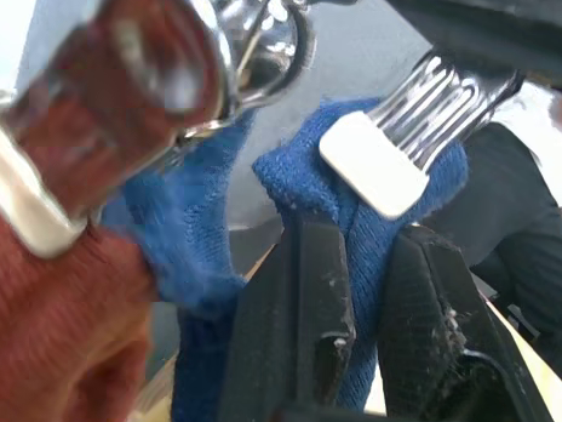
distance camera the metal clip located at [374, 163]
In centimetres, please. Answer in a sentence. The metal clip located at [374, 163] sits about 8.4 centimeters away.
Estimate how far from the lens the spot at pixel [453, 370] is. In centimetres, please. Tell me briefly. Roughly 6.0 centimeters.
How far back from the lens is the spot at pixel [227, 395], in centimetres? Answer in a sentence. The spot at pixel [227, 395] sits about 6.1 centimeters away.
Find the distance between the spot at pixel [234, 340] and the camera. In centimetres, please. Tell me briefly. Depth: 6.7 centimeters.
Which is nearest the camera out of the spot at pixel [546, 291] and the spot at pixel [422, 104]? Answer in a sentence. It's the spot at pixel [422, 104].
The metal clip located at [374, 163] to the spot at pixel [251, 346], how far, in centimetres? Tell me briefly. Roughly 3.9 centimeters in a straight line.
